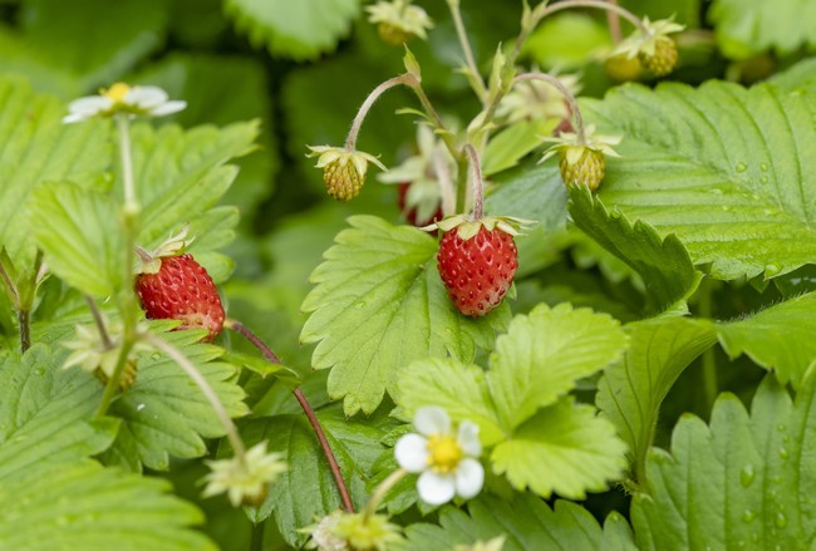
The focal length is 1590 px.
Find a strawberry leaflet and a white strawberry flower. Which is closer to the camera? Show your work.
Strawberry leaflet: pixel (383, 311), depth ≈ 23.2 cm
White strawberry flower: pixel (123, 103), depth ≈ 19.7 cm
Depths: 19.7 < 23.2
Closer: white strawberry flower
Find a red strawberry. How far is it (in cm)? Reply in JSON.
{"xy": [477, 269], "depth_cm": 22.6}
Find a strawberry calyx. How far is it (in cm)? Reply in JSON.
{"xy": [475, 225], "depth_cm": 22.8}
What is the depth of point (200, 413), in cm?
20.9
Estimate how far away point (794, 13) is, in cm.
29.6
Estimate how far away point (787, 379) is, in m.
0.205
